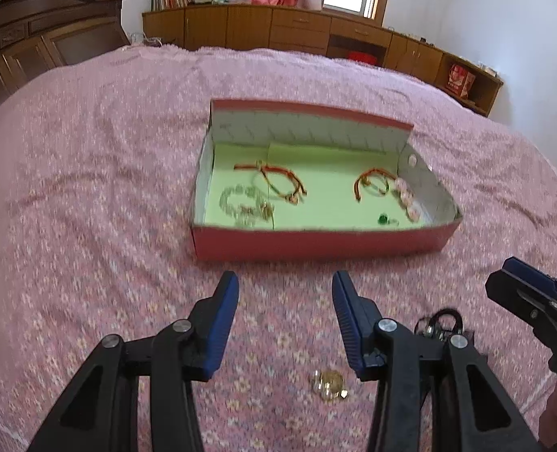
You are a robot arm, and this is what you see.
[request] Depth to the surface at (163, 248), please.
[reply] 8.3 in
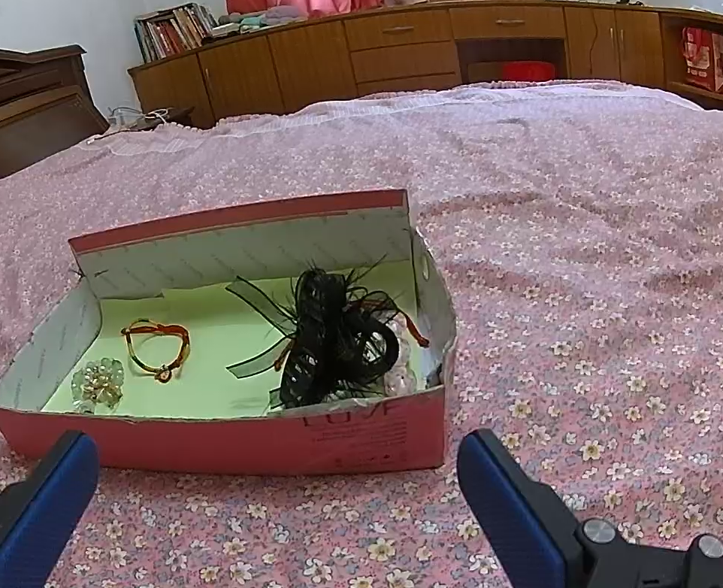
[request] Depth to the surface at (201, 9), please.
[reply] 82.7 in
